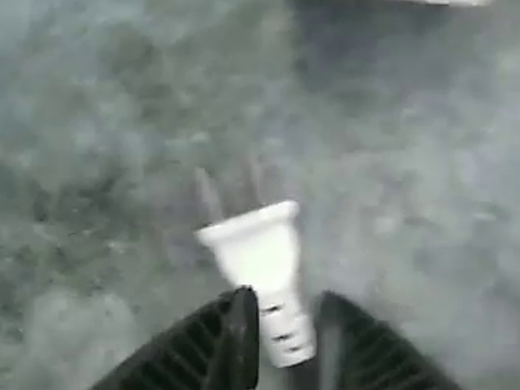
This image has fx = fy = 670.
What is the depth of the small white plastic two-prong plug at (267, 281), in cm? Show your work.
Physical span ≈ 3.9 cm
Edge pixels: (245, 214), (295, 364)
Span in the image = √((295 - 245)² + (364 - 214)²) = 158 px
Distance = focal length · physical span / span in the image = 670 · 3.9 / 158 = 16.5 cm
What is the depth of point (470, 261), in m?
0.183
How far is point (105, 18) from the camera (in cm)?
16.8
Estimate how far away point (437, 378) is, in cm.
10.1
